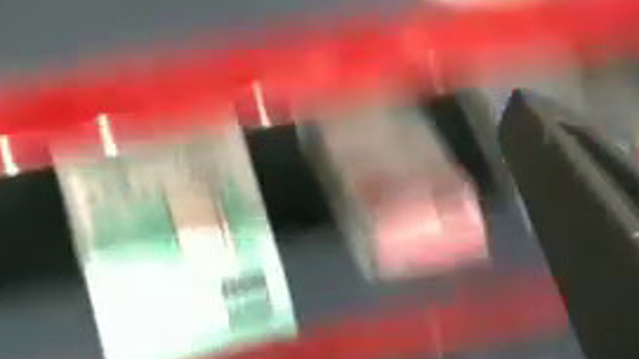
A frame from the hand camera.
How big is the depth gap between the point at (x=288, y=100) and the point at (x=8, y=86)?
about 0.057 m

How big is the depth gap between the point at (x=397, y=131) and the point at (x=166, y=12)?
about 0.456 m

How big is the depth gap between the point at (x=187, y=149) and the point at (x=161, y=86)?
about 0.338 m

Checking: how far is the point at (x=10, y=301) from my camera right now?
about 0.679 m

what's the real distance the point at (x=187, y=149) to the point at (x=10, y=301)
about 0.215 m

